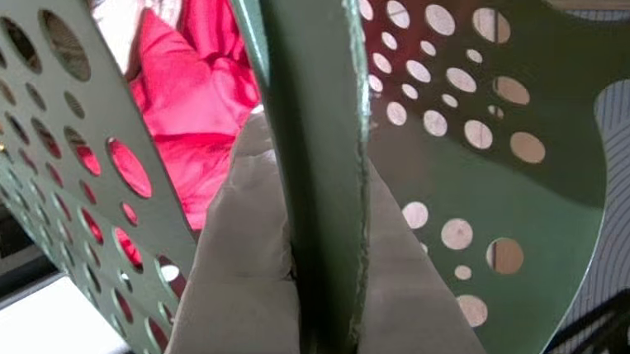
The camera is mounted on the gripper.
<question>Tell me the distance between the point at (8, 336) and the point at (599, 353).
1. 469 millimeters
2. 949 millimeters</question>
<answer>1.</answer>
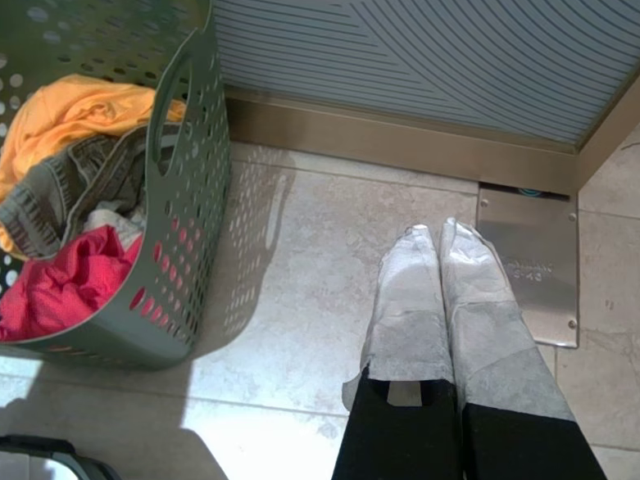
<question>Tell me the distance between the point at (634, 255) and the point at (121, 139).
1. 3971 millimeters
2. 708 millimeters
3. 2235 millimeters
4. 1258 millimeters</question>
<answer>2.</answer>
